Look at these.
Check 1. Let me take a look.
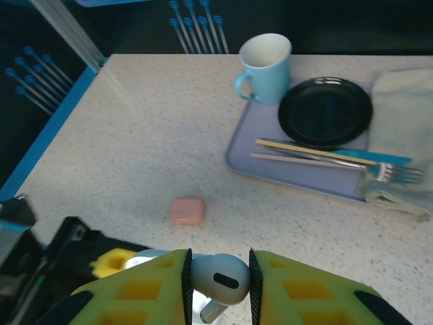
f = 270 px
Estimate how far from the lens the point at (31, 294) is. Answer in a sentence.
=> It's 16.0 centimetres away.
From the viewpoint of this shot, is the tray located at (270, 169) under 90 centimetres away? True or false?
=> true
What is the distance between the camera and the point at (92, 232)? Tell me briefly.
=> 20.6 centimetres or so.
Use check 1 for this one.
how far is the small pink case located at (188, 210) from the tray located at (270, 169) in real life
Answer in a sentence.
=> The distance is about 15.0 centimetres.
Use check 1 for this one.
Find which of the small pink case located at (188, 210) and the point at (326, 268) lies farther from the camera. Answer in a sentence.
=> It would be the small pink case located at (188, 210).
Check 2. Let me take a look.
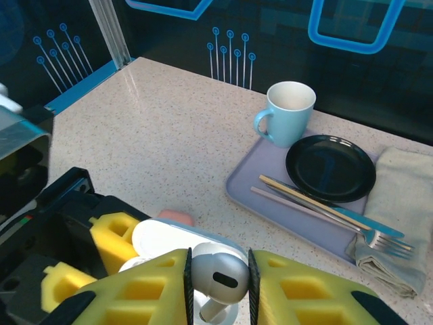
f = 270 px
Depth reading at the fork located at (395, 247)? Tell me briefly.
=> Estimated at 36.4 centimetres.
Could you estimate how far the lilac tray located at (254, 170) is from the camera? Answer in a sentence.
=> The camera is 48.6 centimetres from the lilac tray located at (254, 170).
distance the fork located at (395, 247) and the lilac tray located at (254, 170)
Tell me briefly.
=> Around 24.1 centimetres, point to point.
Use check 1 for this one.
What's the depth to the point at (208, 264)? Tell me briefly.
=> Maybe 8.4 centimetres.
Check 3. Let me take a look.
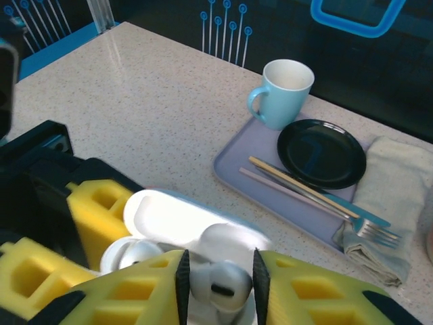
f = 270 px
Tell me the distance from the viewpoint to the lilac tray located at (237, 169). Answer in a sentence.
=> Its depth is about 44.1 centimetres.
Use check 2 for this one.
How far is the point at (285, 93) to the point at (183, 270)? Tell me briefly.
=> About 46.1 centimetres apart.
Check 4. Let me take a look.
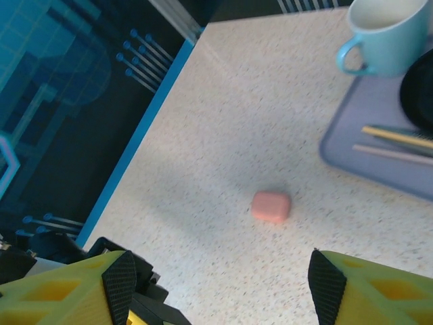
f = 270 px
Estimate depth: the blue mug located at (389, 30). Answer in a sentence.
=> The camera is 29.2 centimetres from the blue mug located at (389, 30).
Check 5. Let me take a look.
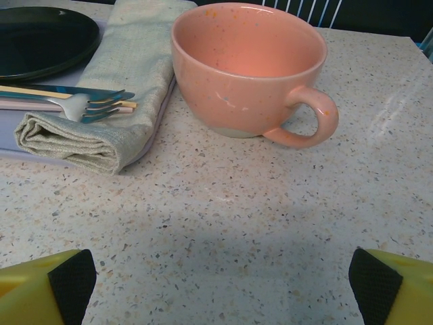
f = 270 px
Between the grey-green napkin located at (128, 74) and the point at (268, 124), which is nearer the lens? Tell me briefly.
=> The point at (268, 124), I think.
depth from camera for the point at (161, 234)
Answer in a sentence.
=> The camera is 17.4 centimetres from the point at (161, 234).
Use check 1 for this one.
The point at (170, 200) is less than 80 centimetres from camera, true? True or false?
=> true
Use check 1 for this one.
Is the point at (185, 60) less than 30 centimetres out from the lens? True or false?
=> false
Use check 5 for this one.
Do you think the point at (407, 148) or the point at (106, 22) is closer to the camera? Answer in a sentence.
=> The point at (407, 148) is the nearer one.
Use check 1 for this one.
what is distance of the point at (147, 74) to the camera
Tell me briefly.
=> 67.3 centimetres or so.
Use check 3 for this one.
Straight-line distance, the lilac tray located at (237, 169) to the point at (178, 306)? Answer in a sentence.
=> The distance is about 37.2 centimetres.
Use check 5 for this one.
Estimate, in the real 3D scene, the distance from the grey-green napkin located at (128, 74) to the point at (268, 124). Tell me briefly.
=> Roughly 14.5 centimetres in a straight line.
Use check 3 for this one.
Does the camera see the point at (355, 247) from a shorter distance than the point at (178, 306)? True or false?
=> false
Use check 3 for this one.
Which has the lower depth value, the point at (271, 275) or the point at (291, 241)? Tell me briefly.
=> Closer: the point at (271, 275)
